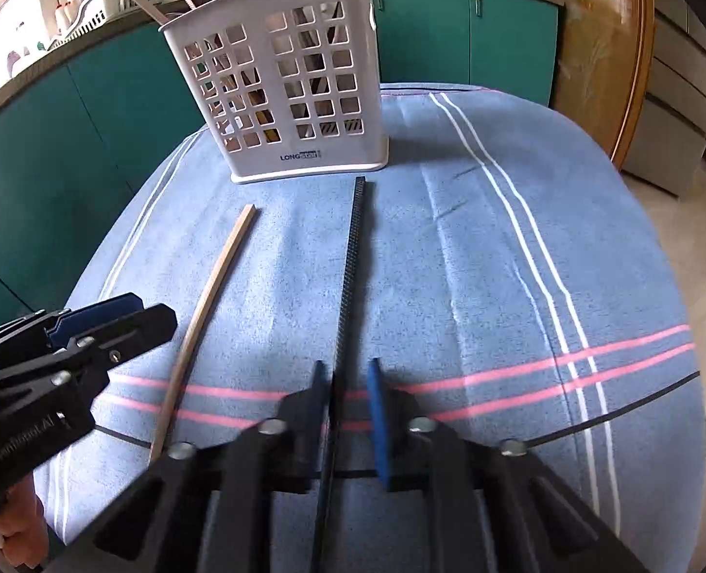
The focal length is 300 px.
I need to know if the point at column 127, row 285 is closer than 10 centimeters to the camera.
nope
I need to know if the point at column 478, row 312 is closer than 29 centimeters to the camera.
yep
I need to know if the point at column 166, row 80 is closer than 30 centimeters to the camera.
nope
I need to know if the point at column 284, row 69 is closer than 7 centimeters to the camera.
nope
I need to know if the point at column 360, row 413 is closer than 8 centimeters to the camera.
nope
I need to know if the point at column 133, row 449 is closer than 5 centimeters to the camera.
nope
